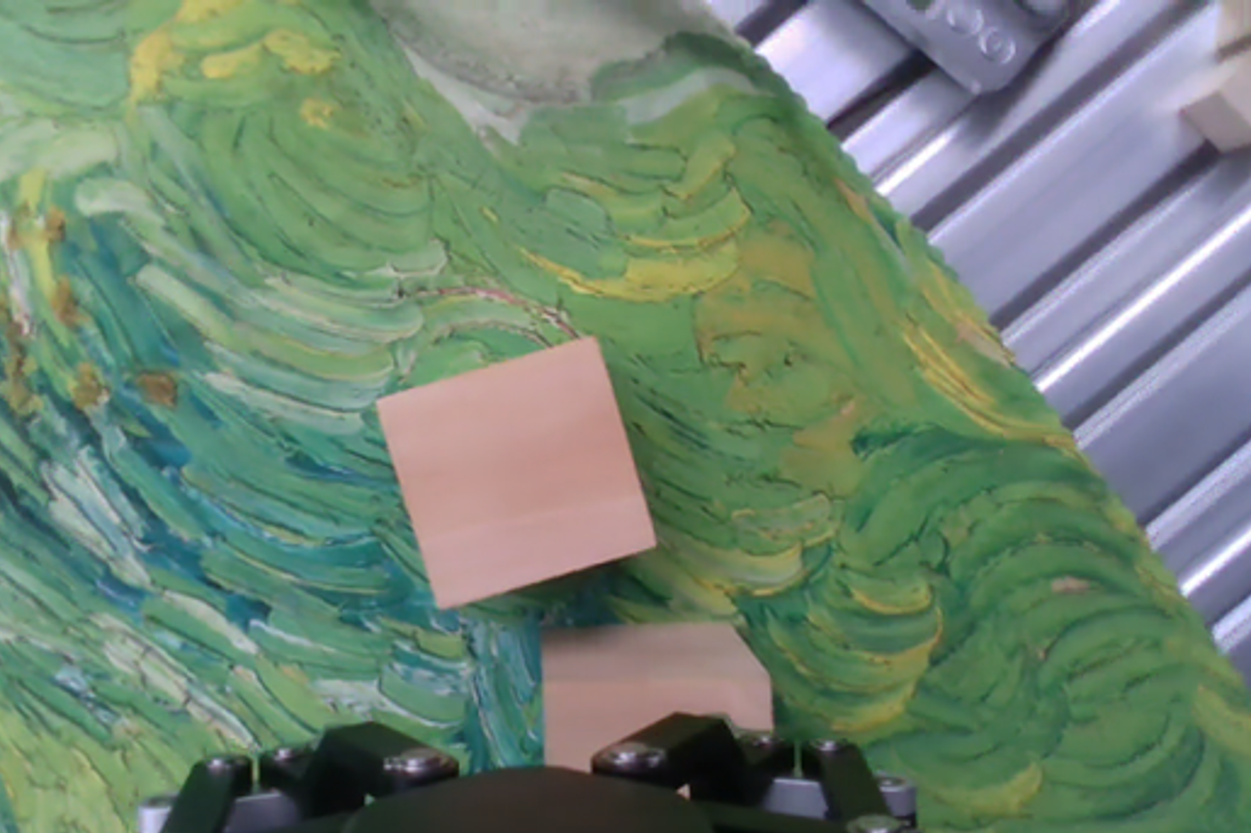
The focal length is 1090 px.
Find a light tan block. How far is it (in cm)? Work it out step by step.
Pixel: (506, 440)
Endpoints: (406, 506), (624, 441)
Size in the image = sqrt((624 - 406)**2 + (506 - 441)**2) = 227 px
Actual size ~ 5.9 cm
Distance from the camera = focal length * actual size / size in the image = 1090 * 5.9 / 227 = 28.3 cm
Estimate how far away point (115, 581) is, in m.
0.34
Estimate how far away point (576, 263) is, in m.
0.34
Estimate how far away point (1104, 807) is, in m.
0.35
